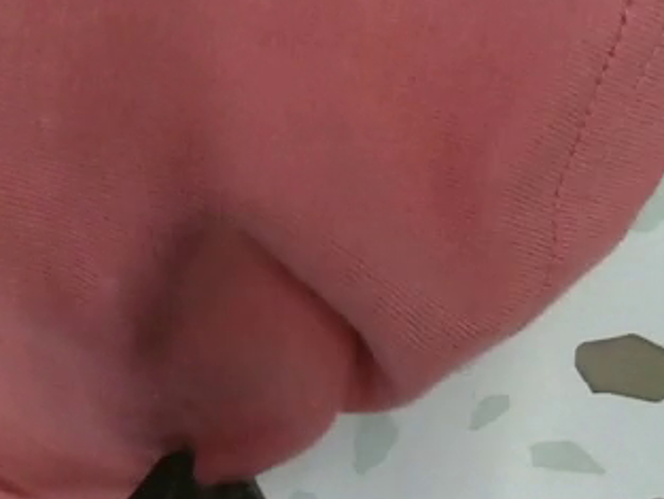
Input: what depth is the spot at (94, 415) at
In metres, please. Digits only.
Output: 0.133
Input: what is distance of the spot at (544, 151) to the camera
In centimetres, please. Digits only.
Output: 12.7
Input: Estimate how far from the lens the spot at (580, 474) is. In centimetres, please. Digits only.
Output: 15.5
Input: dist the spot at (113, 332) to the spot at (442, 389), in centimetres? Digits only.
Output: 5.7
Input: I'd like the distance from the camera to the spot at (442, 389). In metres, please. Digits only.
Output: 0.145
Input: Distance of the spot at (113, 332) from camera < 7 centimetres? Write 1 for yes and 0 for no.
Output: 0
